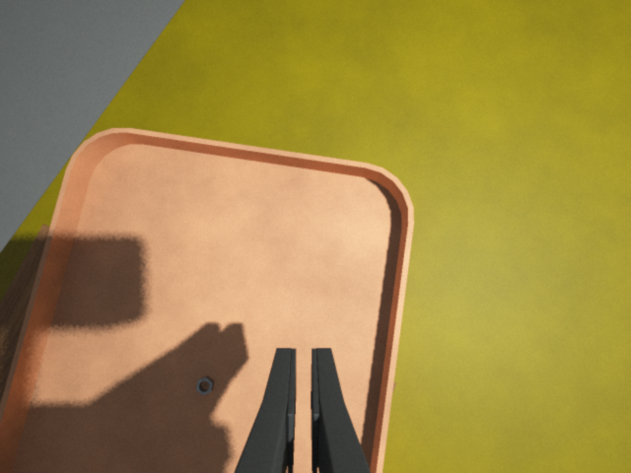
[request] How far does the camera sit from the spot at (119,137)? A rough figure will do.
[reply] 10 inches.
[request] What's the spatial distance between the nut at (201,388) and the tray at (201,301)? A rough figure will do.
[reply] 2 inches.
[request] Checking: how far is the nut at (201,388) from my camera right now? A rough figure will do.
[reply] 9 inches.
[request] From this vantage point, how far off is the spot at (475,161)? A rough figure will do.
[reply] 10 inches.
